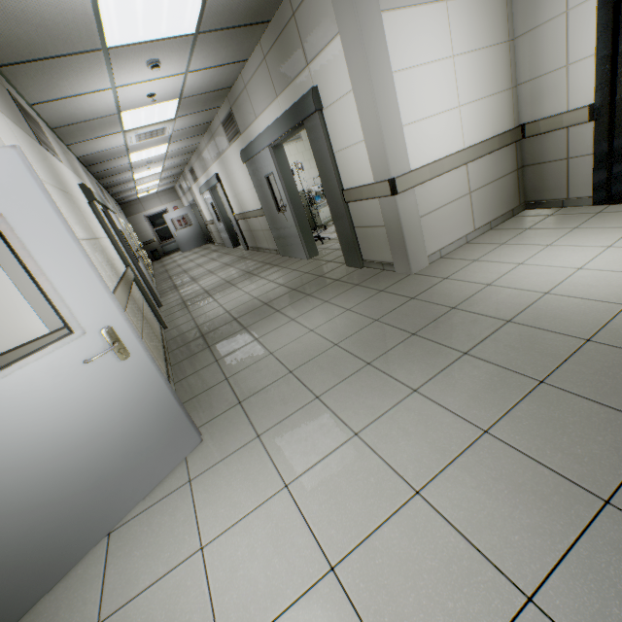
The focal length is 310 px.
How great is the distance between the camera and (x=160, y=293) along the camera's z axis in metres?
8.29

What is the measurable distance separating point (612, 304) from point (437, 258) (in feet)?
6.46

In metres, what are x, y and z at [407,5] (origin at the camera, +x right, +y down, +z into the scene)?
(0.96, -3.03, 3.08)

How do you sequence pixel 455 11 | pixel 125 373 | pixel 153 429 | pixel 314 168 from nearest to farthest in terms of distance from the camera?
1. pixel 125 373
2. pixel 153 429
3. pixel 455 11
4. pixel 314 168

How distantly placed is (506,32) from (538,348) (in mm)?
4063

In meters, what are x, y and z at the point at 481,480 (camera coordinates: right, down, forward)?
(0.78, 0.78, 1.43)

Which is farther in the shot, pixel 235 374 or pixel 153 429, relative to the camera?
pixel 235 374

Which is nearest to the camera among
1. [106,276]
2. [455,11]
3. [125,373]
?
[125,373]

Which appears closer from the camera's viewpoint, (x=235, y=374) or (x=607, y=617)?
(x=607, y=617)

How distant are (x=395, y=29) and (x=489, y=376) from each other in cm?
339

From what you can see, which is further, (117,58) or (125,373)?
(117,58)

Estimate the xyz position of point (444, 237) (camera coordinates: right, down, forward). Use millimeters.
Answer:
(1714, -941, 3988)

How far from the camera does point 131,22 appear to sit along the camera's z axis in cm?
300

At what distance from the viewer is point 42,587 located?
1.59 metres

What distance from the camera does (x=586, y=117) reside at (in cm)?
355

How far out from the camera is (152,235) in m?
17.7

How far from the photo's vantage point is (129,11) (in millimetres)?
2840

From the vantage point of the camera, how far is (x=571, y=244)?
317 cm

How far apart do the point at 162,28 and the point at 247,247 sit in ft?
21.8

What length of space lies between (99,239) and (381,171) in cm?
337

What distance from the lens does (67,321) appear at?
1.66 meters

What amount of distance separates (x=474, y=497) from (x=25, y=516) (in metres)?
2.15

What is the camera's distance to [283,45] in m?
3.94
